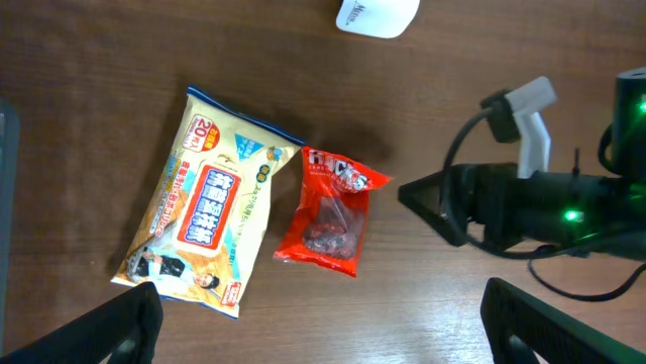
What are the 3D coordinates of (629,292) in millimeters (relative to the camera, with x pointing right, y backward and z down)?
(504, -536, 181)

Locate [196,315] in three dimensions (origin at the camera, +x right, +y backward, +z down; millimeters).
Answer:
(-146, -372, 151)

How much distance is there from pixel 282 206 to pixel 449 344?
11.89 inches

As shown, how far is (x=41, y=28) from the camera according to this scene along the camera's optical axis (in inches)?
13.41

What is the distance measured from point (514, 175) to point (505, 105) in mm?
60

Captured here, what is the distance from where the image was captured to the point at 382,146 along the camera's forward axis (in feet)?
1.418

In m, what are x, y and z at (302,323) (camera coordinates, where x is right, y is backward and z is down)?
(-0.027, -0.401, 0.172)

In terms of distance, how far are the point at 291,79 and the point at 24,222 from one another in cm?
32.4

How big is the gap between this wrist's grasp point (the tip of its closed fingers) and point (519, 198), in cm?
22.9

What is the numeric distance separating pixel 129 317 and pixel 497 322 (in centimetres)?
9.5

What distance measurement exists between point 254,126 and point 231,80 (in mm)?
72

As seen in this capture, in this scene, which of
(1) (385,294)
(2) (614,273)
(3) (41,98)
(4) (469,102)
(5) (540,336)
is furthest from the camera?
(2) (614,273)

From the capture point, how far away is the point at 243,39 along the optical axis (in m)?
0.391

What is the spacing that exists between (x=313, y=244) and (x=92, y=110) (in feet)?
0.916

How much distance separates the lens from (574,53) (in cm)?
51.9

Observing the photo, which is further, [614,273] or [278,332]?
[614,273]

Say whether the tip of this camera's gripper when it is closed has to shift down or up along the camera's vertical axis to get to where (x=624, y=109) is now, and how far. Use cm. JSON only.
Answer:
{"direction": "up", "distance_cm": 7.9}

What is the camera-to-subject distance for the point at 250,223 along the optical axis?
0.366 metres

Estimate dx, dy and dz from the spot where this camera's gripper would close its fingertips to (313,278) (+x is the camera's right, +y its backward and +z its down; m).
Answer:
(-0.012, -0.310, 0.084)

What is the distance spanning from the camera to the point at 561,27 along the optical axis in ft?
1.684

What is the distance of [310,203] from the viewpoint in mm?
368

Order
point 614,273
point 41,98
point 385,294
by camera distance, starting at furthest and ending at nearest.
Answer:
point 614,273 → point 385,294 → point 41,98

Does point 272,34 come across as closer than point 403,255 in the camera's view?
Yes

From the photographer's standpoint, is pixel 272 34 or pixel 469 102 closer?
pixel 272 34

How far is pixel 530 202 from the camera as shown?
25.6 centimetres

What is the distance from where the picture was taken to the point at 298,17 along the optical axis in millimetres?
408

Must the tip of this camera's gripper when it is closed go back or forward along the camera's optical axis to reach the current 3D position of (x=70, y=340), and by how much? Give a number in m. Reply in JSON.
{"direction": "back", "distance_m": 0.032}
